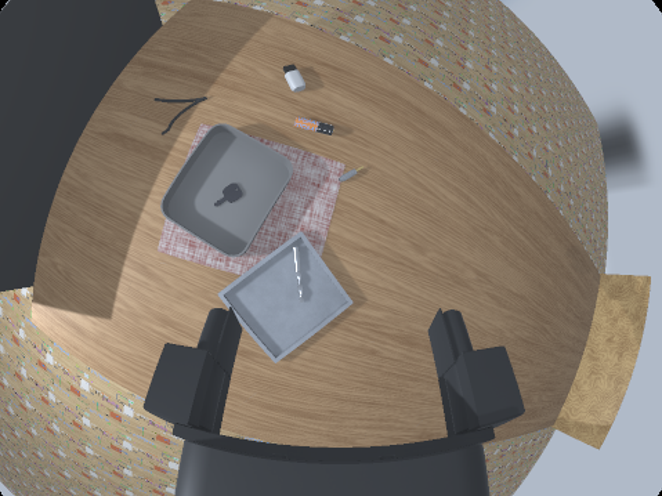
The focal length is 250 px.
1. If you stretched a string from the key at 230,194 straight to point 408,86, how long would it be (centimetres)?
42.9
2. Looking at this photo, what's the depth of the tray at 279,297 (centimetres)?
37.9
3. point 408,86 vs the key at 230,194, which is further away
point 408,86
